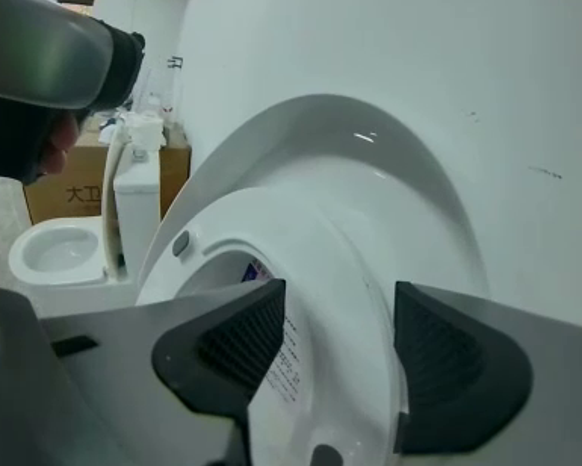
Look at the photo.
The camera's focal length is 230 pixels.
Would the lid at (356, 142) be more than 9 centimetres from the camera in this shot?
Yes
what is distance of the point at (271, 34) to the camera
Answer in cm.
33.7
What's the distance between the point at (525, 70) and the lid at (356, 142)? Answer in cm.
13.5
Is the point at (186, 236) at less than 42 centimetres from the camera?
Yes
From this vantage point, how far off is the point at (525, 70)? Answer in cm.
7.4
Measure how far the point at (186, 236) and the point at (271, 34) are from each other. Answer in cm.
39.6
Determine the distance from the point at (315, 53) to the point at (421, 44). Answer in cm.
16.1
